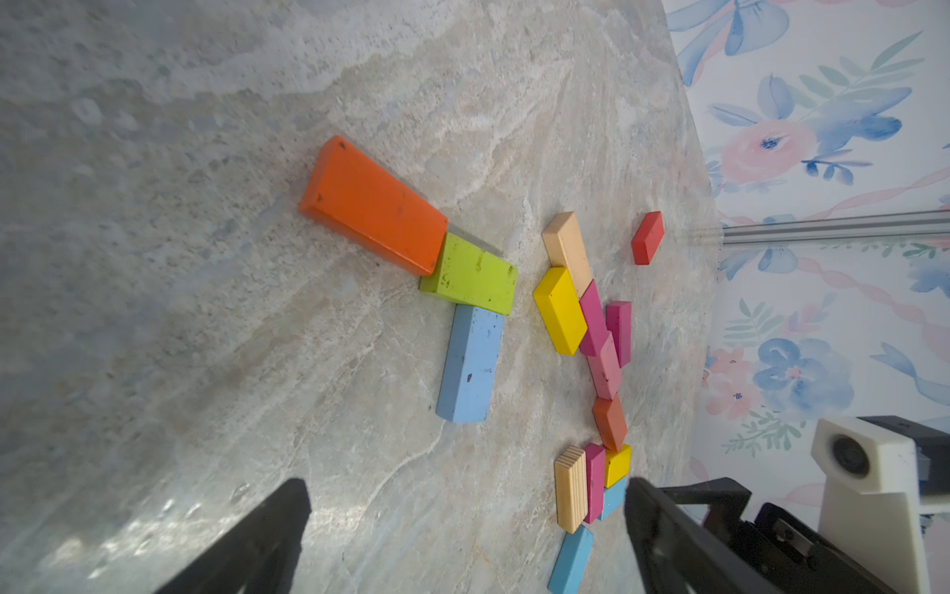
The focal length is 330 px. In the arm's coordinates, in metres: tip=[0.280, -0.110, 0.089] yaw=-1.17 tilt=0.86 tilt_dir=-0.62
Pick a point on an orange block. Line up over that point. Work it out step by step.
Orange block: pixel (354, 199)
Spot straight below the gripper: (350, 415)
Gap right in the image ~ -0.005 m
Gap up in the image ~ 0.086 m
Image right, in the arm's axes = (cos(yaw), sin(yaw)) = (cos(-1.17), sin(-1.17)) = (0.390, -0.921)
Image up, in the arm's axes = (-sin(yaw), cos(yaw)) = (0.921, 0.390)
Move = gap right * image right + gap up * image up = -0.005 * (0.390, -0.921) + 0.086 * (0.921, 0.390) = (0.077, 0.038) m
New position = tip + move = (0.280, -0.110) + (0.077, 0.038) = (0.357, -0.072) m
Distance to move = sqrt(0.077**2 + 0.038**2) = 0.086 m
Lined up before the move (within 0.02 m)? 0.086 >= 0.02, so no
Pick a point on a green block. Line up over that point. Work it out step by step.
Green block: pixel (473, 279)
Spot straight below the gripper: (350, 415)
Gap right in the image ~ 0.060 m
Gap up in the image ~ 0.057 m
Image right, in the arm's axes = (cos(yaw), sin(yaw)) = (cos(-1.17), sin(-1.17)) = (0.390, -0.921)
Image up, in the arm's axes = (-sin(yaw), cos(yaw)) = (0.921, 0.390)
Move = gap right * image right + gap up * image up = 0.060 * (0.390, -0.921) + 0.057 * (0.921, 0.390) = (0.076, -0.033) m
New position = tip + move = (0.280, -0.110) + (0.076, -0.033) = (0.356, -0.143) m
Distance to move = sqrt(0.076**2 + (-0.033)**2) = 0.083 m
Lined up before the move (within 0.02 m)? 0.083 >= 0.02, so no
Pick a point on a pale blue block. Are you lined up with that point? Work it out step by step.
Pale blue block: pixel (611, 498)
Spot straight below the gripper: (350, 415)
Gap right in the image ~ 0.263 m
Gap up in the image ~ -0.150 m
Image right, in the arm's axes = (cos(yaw), sin(yaw)) = (cos(-1.17), sin(-1.17)) = (0.390, -0.921)
Image up, in the arm's axes = (-sin(yaw), cos(yaw)) = (0.921, 0.390)
Move = gap right * image right + gap up * image up = 0.263 * (0.390, -0.921) + (-0.150) * (0.921, 0.390) = (-0.036, -0.301) m
New position = tip + move = (0.280, -0.110) + (-0.036, -0.301) = (0.244, -0.411) m
Distance to move = sqrt((-0.036)**2 + (-0.301)**2) = 0.303 m
Lined up (within 0.02 m)? 0.303 >= 0.02, so no
